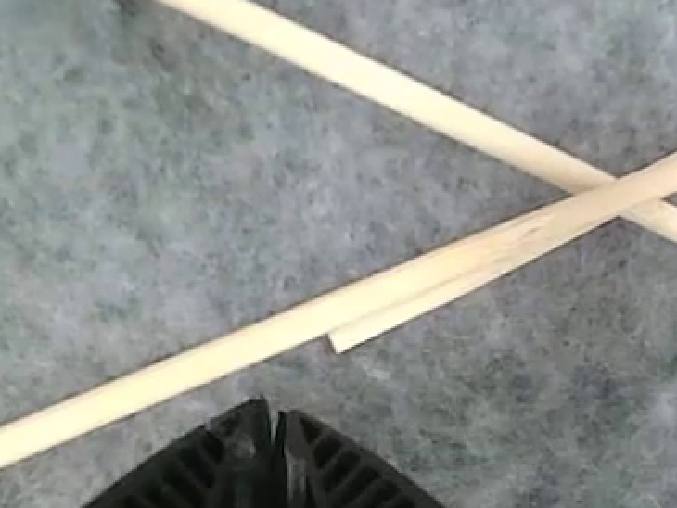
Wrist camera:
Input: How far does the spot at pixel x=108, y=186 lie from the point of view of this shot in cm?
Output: Close to 13.3 cm.
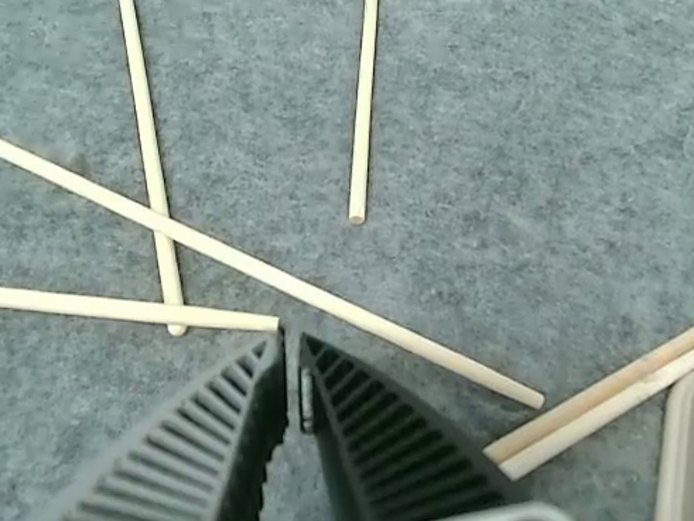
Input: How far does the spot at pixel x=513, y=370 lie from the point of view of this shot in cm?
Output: Close to 19.7 cm.
